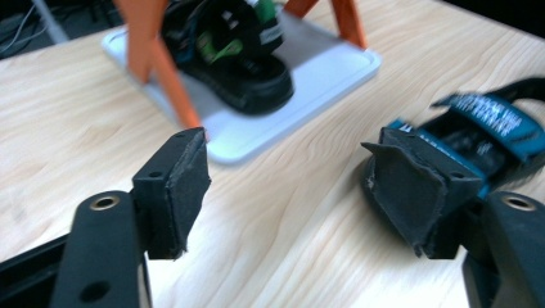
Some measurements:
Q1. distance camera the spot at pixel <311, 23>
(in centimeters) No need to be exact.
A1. 39 centimeters

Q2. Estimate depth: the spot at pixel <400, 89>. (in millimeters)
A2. 322 millimeters

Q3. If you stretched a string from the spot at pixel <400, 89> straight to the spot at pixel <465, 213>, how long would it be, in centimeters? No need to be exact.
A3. 28 centimeters

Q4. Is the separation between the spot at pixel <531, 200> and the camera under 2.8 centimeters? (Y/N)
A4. N

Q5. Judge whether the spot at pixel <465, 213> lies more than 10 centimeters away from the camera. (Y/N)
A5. N

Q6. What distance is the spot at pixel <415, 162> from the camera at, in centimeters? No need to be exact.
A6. 8 centimeters

